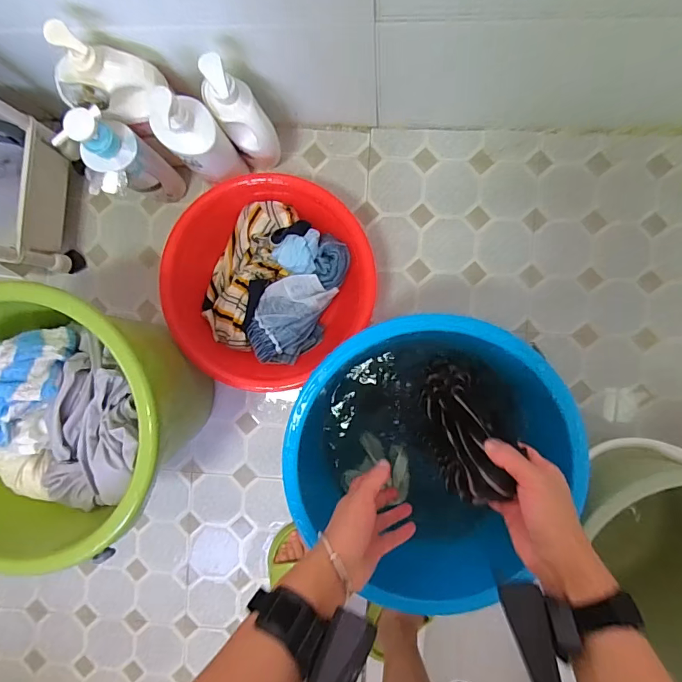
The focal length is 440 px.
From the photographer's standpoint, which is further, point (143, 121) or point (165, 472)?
point (165, 472)

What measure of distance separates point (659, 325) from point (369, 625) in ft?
2.331

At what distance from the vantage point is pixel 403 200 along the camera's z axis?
30.68 inches

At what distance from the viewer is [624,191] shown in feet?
2.460

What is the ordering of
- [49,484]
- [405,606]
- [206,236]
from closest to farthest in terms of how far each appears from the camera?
1. [405,606]
2. [49,484]
3. [206,236]

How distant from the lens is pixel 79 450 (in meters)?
0.568

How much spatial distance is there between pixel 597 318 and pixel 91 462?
2.683 feet

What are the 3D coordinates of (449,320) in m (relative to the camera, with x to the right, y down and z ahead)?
(0.123, -0.023, 0.500)

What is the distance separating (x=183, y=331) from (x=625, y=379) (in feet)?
2.488

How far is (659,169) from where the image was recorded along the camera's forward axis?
0.741 m

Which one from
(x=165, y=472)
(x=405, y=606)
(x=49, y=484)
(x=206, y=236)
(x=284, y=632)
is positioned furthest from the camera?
(x=165, y=472)

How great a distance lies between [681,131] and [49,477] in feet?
3.645

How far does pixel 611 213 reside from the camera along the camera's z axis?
2.465 ft

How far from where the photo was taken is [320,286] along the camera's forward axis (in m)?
0.732

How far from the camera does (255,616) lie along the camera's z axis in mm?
358

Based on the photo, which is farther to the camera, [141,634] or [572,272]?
[141,634]

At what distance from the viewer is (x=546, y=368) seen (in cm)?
47.9

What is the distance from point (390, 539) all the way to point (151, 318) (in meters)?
0.578

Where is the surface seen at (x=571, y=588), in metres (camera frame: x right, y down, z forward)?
(0.179, 0.193, 0.340)

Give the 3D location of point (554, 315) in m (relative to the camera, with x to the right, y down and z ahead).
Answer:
(0.374, -0.044, 0.768)

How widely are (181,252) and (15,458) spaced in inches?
14.65

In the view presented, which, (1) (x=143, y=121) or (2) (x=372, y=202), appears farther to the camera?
(2) (x=372, y=202)

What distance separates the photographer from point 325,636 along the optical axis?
13.48 inches
